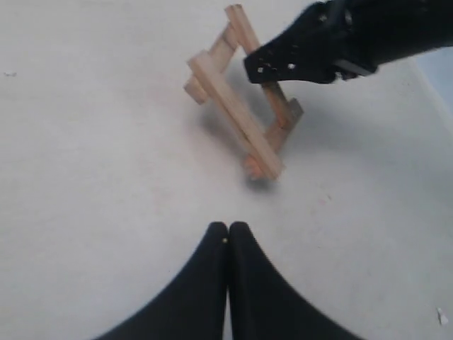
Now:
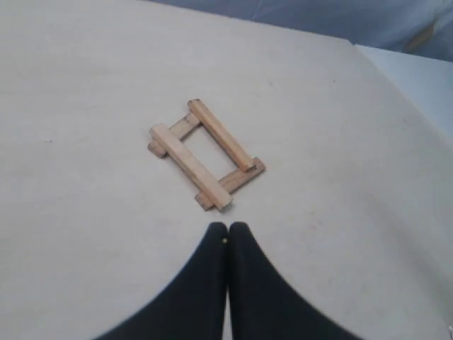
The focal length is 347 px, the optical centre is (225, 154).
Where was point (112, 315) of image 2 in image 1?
[98, 325]
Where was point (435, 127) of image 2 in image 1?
[432, 97]
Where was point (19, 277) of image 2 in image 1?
out of view
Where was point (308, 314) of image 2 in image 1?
on the gripper
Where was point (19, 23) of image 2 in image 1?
out of view
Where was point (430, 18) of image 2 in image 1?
out of view
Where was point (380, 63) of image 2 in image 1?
hidden
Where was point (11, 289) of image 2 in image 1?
out of view
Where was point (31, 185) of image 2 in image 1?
out of view
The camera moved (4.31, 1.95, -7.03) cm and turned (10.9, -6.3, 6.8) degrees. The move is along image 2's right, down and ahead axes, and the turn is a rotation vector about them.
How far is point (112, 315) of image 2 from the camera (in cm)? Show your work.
Match in image 1: (98, 325)
Lens distortion: small
With the camera's turn undone = (98, 325) rotated by (-10.9, 6.3, -6.8) degrees = (154, 423)
Shift in y = 423 - 315 = 108 px
Pixels from centre = 423 - 154 = 269 px
Depth = (focal length · move down - pixels from centre · move ahead) / shift = (347 · 1.95 - 269 · (-7.03)) / 108 = (676.65 - (-1891.07)) / 108 = 2567.72 / 108 = 23.8 cm
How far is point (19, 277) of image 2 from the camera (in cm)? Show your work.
Match in image 1: out of view, so can't triangulate
Depth by eye ≈ 23.0 cm
